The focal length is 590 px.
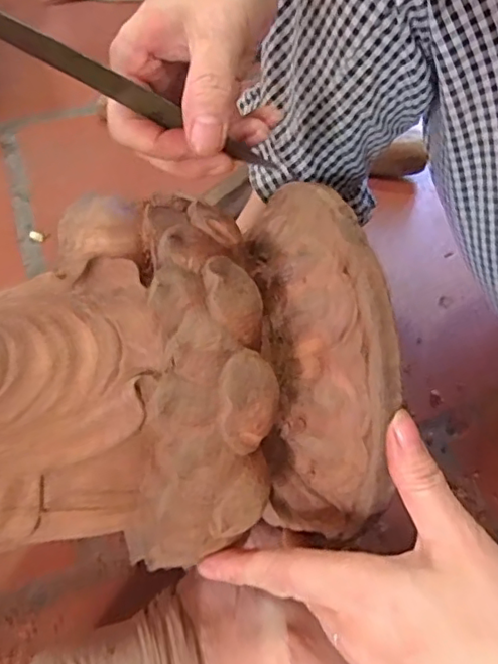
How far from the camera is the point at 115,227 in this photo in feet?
0.968

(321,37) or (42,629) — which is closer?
(321,37)

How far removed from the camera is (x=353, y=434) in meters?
0.294

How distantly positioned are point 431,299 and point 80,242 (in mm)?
379

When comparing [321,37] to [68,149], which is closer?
[321,37]

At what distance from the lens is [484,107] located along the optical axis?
31.0 centimetres

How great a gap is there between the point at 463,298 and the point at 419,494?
32.9 cm

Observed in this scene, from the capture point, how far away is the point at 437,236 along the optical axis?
0.607 meters

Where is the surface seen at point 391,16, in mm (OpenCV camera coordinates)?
(76, -168, 285)

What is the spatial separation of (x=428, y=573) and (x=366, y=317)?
108 millimetres

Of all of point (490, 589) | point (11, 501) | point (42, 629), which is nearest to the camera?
point (490, 589)

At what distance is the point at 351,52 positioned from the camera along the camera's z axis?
30.8 centimetres

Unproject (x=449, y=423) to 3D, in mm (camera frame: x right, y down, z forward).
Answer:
(163, 69, 502)

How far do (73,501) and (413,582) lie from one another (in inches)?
6.06

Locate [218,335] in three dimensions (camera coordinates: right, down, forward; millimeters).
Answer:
(-14, -1, 271)

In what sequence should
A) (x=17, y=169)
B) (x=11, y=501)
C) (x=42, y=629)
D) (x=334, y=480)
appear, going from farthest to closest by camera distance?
(x=17, y=169) → (x=42, y=629) → (x=334, y=480) → (x=11, y=501)

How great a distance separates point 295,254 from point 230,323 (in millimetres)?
71

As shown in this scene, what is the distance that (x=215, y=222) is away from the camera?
0.306 metres

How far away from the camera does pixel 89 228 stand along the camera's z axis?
11.45 inches

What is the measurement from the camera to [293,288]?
12.33 inches

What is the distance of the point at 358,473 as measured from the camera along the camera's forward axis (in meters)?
0.302

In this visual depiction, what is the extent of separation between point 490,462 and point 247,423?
291 mm

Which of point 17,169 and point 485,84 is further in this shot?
point 17,169
